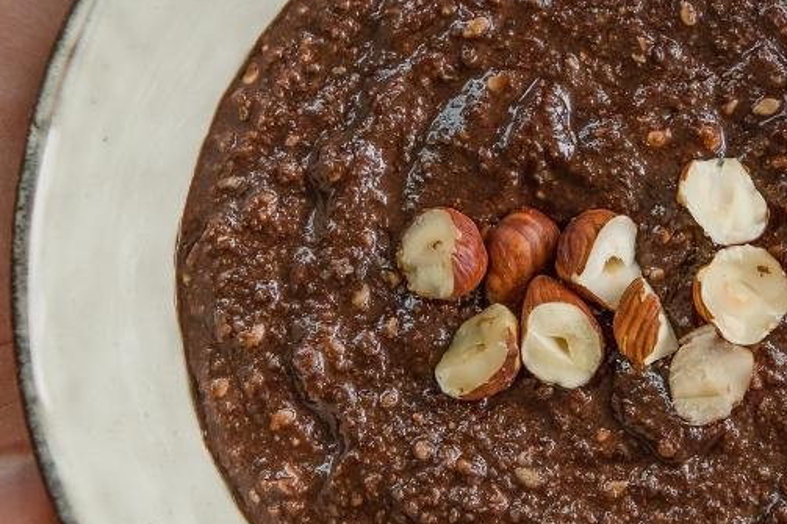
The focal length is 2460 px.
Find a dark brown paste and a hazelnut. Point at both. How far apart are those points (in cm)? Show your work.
Dark brown paste: at (573, 122), depth ~ 33.3 cm
Hazelnut: at (559, 335), depth ~ 32.8 cm
Offset across the image ~ 2.9 cm
Depth offset = 33.3 - 32.8 = 0.5 cm
Distance = sqrt(offset across the image**2 + depth offset**2) = sqrt(2.9**2 + 0.5**2) = 2.9 cm
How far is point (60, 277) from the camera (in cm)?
31.9
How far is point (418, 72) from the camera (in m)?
0.337
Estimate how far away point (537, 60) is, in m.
0.336
